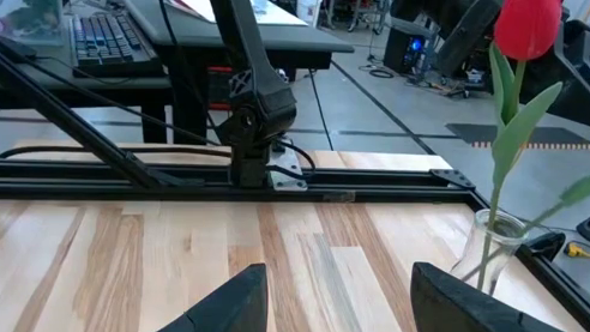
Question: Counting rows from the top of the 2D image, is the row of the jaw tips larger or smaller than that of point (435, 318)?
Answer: smaller

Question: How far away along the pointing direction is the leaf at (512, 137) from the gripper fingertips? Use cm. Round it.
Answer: 17

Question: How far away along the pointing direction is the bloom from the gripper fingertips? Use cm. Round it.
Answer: 15

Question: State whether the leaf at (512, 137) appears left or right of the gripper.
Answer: right

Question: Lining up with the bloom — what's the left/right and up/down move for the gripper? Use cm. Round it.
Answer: 12 to the right; 8 up

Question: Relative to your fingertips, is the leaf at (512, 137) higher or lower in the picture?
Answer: higher

